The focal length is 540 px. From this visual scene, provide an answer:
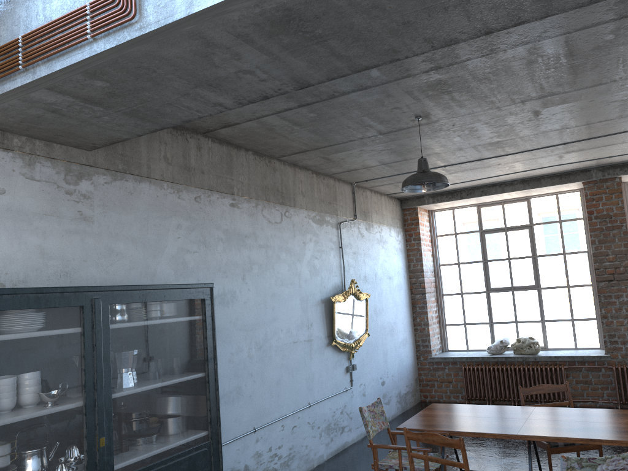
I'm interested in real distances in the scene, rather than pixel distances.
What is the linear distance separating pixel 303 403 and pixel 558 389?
2944 millimetres

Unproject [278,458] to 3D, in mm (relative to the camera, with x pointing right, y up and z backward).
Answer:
(-400, -2529, -6170)

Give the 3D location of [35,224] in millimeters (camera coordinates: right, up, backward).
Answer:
(-2015, 78, -3931)

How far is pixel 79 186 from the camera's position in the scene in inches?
169

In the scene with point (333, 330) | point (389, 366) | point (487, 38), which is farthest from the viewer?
point (389, 366)

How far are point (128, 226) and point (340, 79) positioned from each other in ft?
7.19

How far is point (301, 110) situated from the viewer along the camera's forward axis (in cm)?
520

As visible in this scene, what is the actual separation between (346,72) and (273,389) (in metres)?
4.11

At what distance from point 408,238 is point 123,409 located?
7.69 m

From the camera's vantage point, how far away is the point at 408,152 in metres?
7.10

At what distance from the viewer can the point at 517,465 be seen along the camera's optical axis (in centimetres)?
631

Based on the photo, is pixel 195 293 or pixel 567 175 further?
pixel 567 175

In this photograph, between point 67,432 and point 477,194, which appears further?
point 477,194

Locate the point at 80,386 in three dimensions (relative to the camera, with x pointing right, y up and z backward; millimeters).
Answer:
(-1485, -958, -3462)

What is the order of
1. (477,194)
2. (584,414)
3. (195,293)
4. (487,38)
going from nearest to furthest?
(487,38) < (195,293) < (584,414) < (477,194)

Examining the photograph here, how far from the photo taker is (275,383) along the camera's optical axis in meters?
6.28

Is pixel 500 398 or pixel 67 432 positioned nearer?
pixel 67 432

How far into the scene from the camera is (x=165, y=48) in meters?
2.77

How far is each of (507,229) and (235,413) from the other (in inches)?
273

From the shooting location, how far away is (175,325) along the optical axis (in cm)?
424

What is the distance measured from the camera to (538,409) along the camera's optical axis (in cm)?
519

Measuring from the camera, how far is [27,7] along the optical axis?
309cm

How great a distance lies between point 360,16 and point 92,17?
136 centimetres
